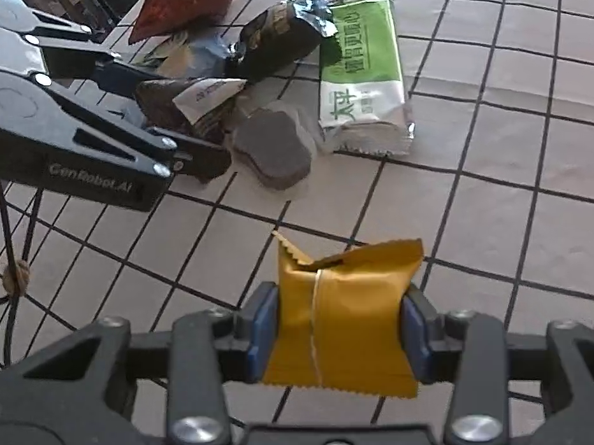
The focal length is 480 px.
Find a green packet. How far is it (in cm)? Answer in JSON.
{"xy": [366, 113], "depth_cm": 23.3}
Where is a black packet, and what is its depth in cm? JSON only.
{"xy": [294, 26], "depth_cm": 26.1}
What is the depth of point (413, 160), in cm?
23.6
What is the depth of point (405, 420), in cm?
16.7
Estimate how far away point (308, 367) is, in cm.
13.2
